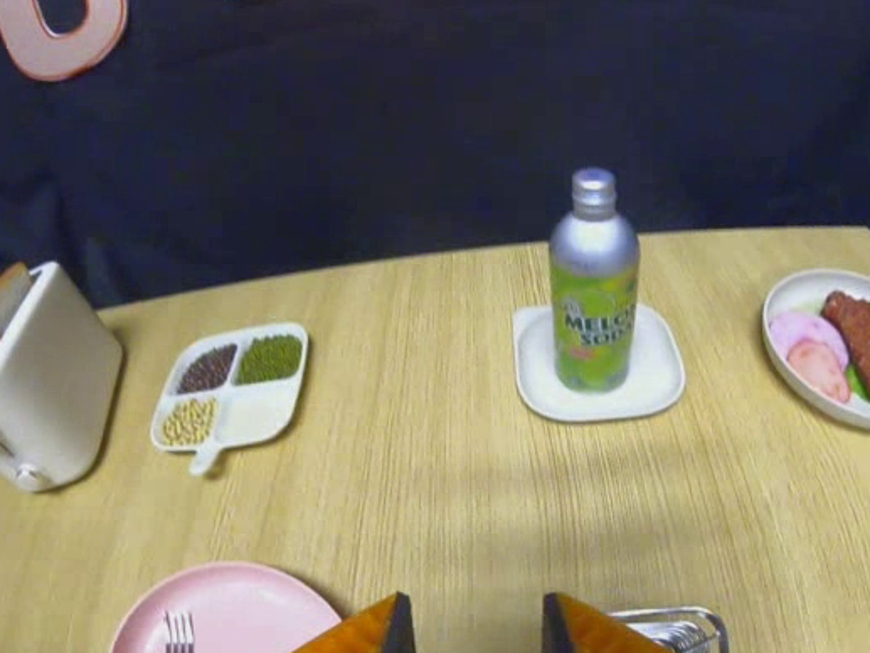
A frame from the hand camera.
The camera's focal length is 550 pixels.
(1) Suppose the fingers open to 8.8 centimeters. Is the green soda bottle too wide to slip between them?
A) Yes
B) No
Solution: B
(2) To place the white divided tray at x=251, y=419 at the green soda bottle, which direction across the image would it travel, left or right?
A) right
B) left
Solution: A
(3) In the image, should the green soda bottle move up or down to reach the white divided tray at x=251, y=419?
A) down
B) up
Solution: A
